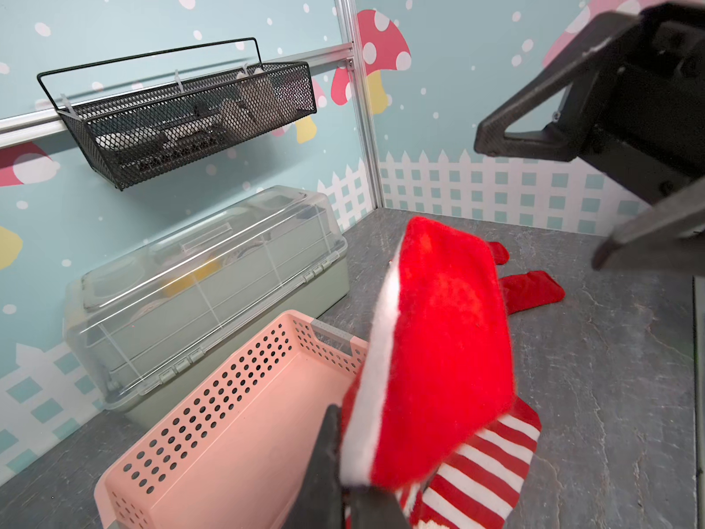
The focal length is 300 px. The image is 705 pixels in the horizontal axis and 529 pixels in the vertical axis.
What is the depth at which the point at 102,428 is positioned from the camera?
0.487 m

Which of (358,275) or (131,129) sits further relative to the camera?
(358,275)

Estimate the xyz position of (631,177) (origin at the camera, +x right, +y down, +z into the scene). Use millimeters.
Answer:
(146, -43, 157)

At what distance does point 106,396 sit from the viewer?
14.36 inches

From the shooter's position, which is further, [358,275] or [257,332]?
[358,275]

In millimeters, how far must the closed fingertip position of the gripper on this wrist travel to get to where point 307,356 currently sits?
431

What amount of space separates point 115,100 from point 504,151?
1.893ft

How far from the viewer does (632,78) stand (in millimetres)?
148

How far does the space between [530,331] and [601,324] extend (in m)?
0.095

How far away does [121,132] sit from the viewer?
364mm

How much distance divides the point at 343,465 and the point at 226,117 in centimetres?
50.8

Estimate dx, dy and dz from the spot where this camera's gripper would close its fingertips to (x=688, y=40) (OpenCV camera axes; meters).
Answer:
(0.149, -0.140, 0.034)

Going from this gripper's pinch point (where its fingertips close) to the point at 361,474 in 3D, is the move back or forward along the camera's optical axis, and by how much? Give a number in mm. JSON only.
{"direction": "back", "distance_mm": 30}

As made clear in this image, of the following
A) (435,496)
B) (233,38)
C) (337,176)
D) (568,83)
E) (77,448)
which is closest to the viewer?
(568,83)

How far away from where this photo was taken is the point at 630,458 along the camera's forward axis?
31.0 cm

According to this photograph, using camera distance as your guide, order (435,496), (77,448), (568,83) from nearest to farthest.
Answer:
(568,83), (435,496), (77,448)

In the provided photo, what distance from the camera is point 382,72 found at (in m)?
0.823

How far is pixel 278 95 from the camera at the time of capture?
0.517 metres

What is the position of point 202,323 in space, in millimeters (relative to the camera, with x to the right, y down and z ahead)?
(-215, 79, 422)

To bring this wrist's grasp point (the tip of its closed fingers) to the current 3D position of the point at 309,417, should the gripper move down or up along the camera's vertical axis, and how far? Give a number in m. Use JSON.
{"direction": "down", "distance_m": 0.151}

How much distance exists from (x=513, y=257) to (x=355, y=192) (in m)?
0.522

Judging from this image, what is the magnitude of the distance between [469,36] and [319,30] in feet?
1.247

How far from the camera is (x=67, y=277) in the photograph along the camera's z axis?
481mm

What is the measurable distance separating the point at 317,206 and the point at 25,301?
1.570 feet

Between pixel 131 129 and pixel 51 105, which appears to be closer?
pixel 131 129

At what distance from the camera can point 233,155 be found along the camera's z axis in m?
0.652

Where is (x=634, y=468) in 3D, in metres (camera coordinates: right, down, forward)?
(0.278, 0.189, 0.303)
